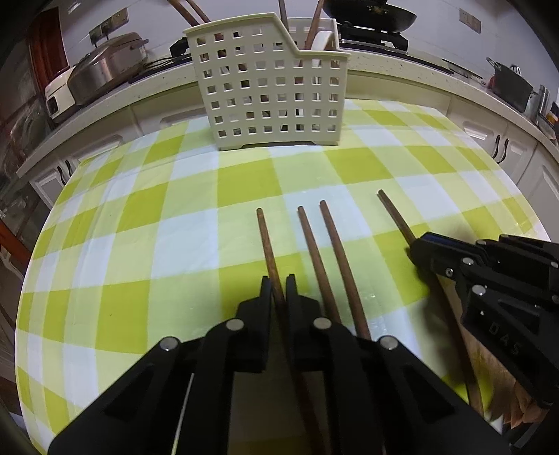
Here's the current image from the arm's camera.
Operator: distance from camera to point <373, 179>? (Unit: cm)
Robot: 18.9
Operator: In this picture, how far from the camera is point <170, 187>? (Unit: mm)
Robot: 203
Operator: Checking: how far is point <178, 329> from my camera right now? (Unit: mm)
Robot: 117
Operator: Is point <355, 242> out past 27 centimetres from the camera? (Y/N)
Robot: N
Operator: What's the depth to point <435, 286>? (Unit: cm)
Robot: 12.0
